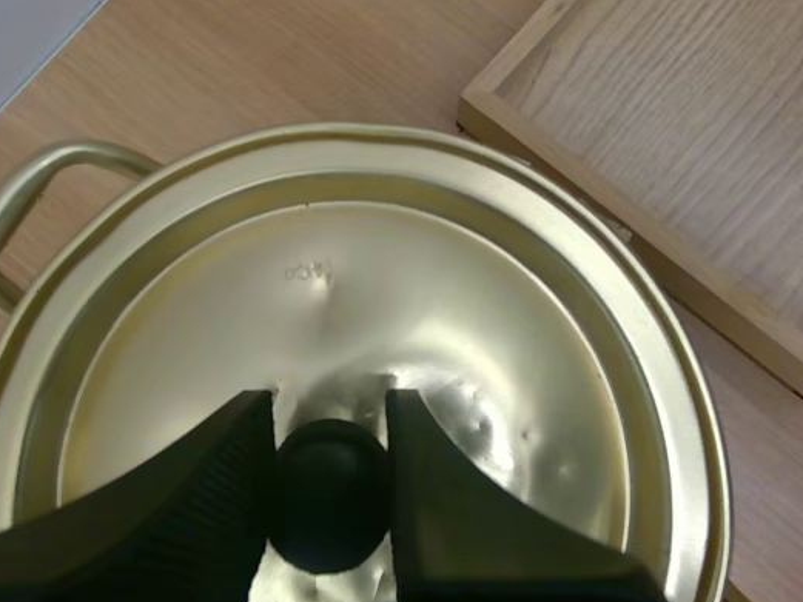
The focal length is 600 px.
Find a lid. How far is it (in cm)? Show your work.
Pixel: (330, 267)
Edges: (13, 314), (708, 398)
Size in the image = sqrt((708 - 13)^2 + (398 - 314)^2) = 700 px
True size ≈ 16.1 cm
Depth = focal length * true size / size in the image = 600 * 16.1 / 700 = 13.8 cm
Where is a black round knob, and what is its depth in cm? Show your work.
Pixel: (330, 522)
Edges: (325, 571), (339, 420)
Size in the image = sqrt((339 - 325)^2 + (571 - 420)^2) = 152 px
True size ≈ 2.7 cm
Depth = focal length * true size / size in the image = 600 * 2.7 / 152 = 10.7 cm
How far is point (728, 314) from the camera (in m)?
0.196
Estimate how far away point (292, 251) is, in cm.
14.6
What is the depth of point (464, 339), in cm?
14.3
